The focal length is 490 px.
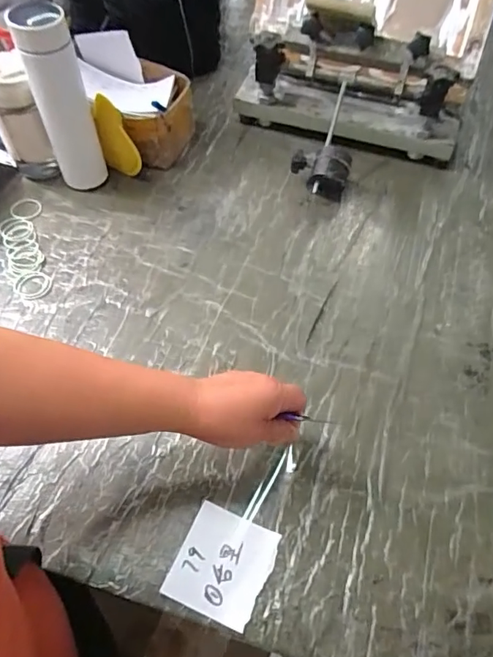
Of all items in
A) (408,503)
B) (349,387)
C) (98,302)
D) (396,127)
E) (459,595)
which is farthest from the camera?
(396,127)

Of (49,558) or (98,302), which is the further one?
(98,302)

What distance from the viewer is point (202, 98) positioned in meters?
0.883

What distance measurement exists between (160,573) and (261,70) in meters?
0.715

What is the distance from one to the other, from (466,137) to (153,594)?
2.659ft

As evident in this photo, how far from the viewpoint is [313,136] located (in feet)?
2.688

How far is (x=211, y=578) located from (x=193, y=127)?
66.7 centimetres

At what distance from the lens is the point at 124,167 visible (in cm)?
76.4

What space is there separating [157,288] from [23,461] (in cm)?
26.5

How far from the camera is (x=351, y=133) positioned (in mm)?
786

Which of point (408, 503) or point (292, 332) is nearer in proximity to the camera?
point (408, 503)

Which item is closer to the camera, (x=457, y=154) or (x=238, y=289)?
(x=238, y=289)

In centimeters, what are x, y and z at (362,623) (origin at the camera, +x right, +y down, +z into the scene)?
(10.4, 26.3, 41.7)

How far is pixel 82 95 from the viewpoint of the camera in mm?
667

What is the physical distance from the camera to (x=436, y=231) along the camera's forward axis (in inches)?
27.93

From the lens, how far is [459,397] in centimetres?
55.2

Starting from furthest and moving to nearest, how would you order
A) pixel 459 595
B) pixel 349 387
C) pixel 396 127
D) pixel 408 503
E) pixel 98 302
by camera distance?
pixel 396 127
pixel 98 302
pixel 349 387
pixel 408 503
pixel 459 595

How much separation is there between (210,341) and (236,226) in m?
0.203

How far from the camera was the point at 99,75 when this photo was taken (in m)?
0.787

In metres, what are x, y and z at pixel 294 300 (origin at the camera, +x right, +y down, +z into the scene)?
(0.065, -0.036, 0.641)

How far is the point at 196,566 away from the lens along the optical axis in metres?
0.451

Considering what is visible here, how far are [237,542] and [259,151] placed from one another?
2.069 feet

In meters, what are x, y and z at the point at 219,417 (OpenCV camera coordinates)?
(-0.023, 0.079, 0.428)
